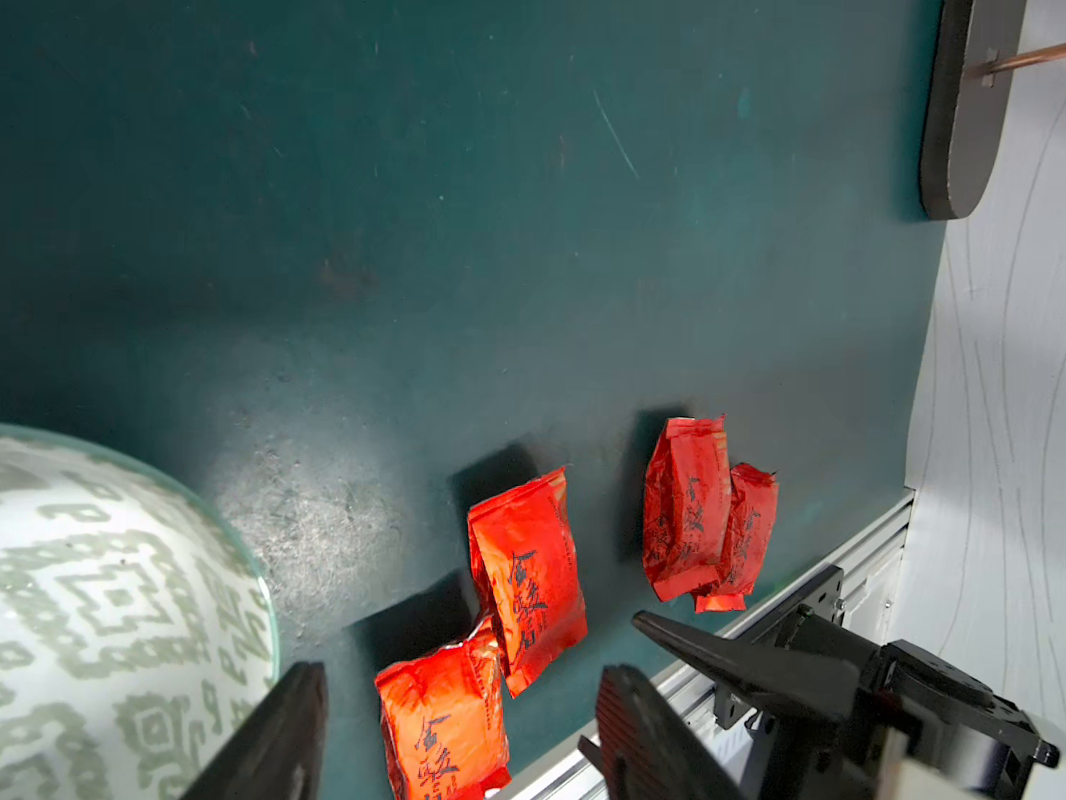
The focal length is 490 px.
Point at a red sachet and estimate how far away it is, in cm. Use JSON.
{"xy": [518, 525], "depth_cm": 21.1}
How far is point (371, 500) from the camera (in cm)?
18.7
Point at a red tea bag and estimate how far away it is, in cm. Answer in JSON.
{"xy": [441, 693], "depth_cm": 19.4}
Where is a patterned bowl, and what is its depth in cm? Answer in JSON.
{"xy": [32, 642], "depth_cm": 12.9}
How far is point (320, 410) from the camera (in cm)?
16.9
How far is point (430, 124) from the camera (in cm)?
17.1
